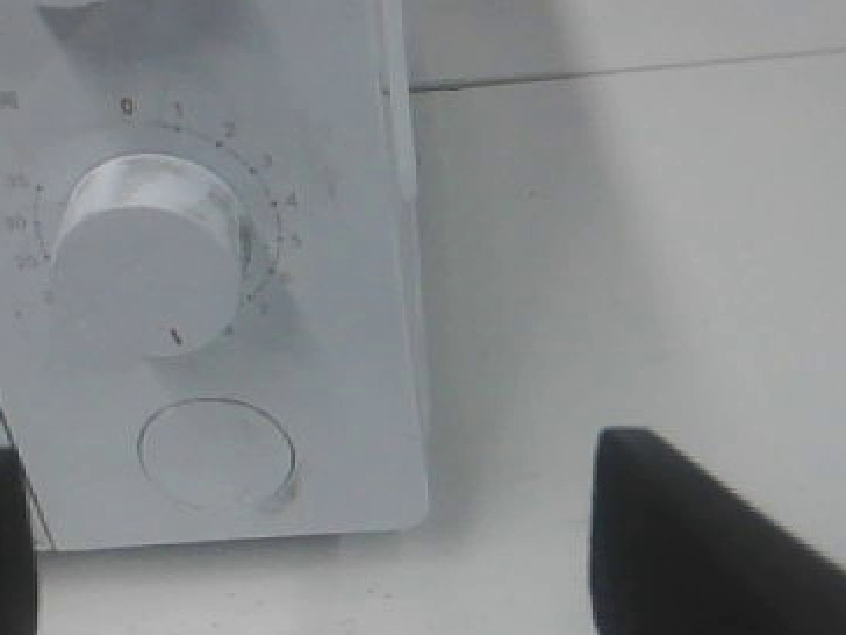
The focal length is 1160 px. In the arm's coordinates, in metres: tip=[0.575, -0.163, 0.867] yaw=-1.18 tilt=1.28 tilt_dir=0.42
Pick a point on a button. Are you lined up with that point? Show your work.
Button: pixel (219, 459)
Spot straight below the gripper: below the image
Gap right in the image ≈ -0.022 m
Gap up in the image ≈ 0.094 m
Image right, in the arm's axes = (cos(yaw), sin(yaw)) = (cos(-1.18), sin(-1.18)) = (0.381, -0.925)
Image up, in the arm's axes = (-sin(yaw), cos(yaw)) = (0.925, 0.381)
Move = gap right * image right + gap up * image up = -0.022 * (0.381, -0.925) + 0.094 * (0.925, 0.381) = (0.079, 0.056) m
Target = tip + move = (0.575, -0.163) + (0.079, 0.056) = (0.654, -0.107) m
Length of the move = sqrt(0.079^2 + 0.056^2) = 0.097 m
Lined up (within 0.02 m)? 0.097 >= 0.02, so no
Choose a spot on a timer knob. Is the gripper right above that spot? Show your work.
Timer knob: pixel (147, 252)
Spot straight below the gripper: below the image
Gap right in the image ≈ -0.027 m
Gap up in the image ≈ 0.086 m
Image right, in the arm's axes = (cos(yaw), sin(yaw)) = (cos(-1.18), sin(-1.18)) = (0.381, -0.925)
Image up, in the arm's axes = (-sin(yaw), cos(yaw)) = (0.925, 0.381)
Move = gap right * image right + gap up * image up = -0.027 * (0.381, -0.925) + 0.086 * (0.925, 0.381) = (0.069, 0.058) m
Target = tip + move = (0.575, -0.163) + (0.069, 0.058) = (0.644, -0.105) m
Length of the move = sqrt(0.069^2 + 0.058^2) = 0.090 m
Lined up (within 0.02 m)? 0.090 >= 0.02, so no
